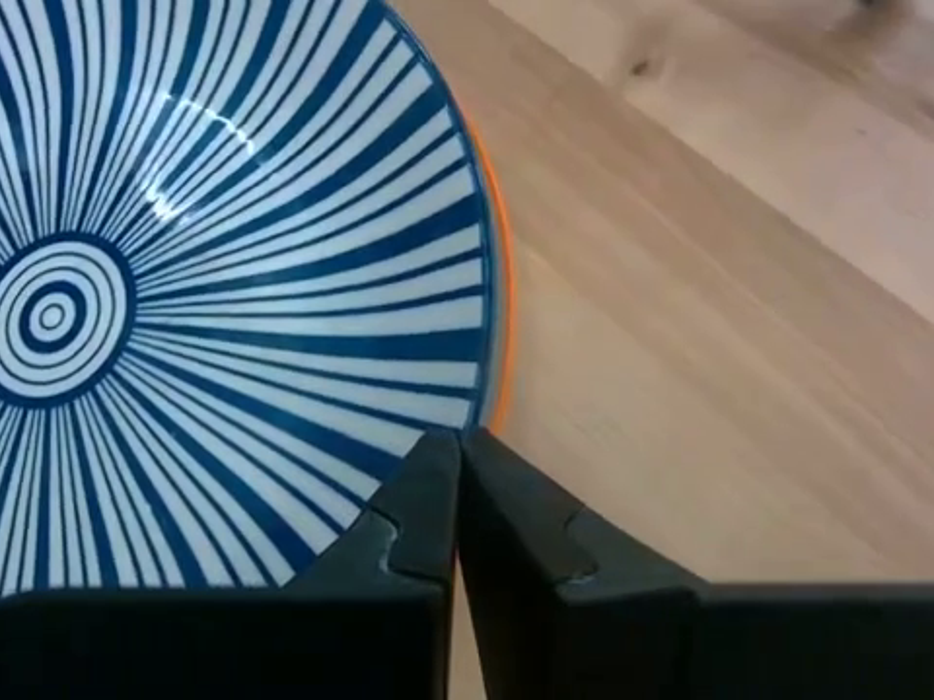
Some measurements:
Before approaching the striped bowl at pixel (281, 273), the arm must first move forty millimetres to the left and twenty-one millimetres up.
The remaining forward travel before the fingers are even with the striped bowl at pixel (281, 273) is forty-one millimetres.
